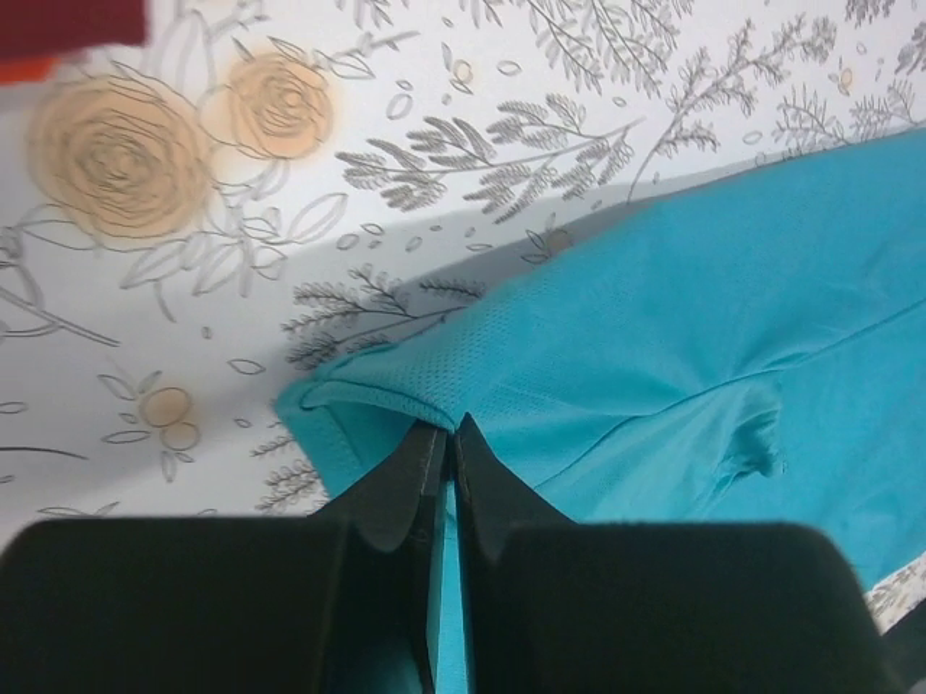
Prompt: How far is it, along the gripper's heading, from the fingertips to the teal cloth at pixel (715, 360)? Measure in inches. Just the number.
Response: 3.0

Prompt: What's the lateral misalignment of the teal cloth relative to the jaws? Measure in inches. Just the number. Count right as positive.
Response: +4.6

